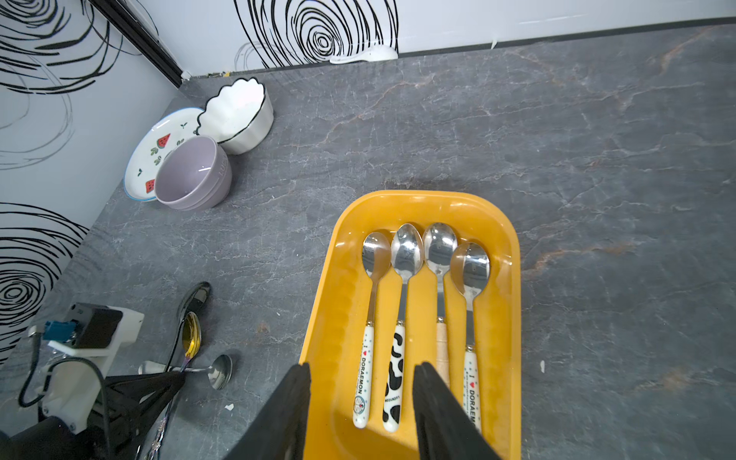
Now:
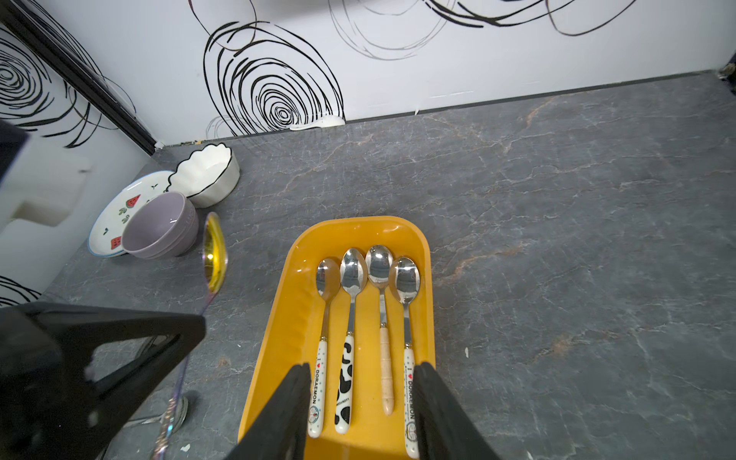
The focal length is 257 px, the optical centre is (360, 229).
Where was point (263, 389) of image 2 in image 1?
hidden
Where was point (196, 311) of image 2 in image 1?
[234, 270]
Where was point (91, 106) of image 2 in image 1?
[111, 25]
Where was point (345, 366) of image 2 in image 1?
[395, 359]
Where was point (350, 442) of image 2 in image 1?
[402, 441]
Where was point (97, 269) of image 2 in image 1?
[135, 211]
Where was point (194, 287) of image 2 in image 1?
[230, 244]
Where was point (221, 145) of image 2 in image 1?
[252, 80]
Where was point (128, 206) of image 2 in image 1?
[159, 146]
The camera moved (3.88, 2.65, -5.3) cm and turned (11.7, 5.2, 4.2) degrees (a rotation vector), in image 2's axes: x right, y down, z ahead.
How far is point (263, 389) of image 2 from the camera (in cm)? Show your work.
Match in image 1: hidden, so can't triangulate
Estimated depth ≈ 24.4 cm
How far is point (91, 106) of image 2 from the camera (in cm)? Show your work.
Match in image 1: (111, 25)
Lens distortion: small, but non-square pixels can throw off triangulation
Estimated depth ≈ 62.2 cm
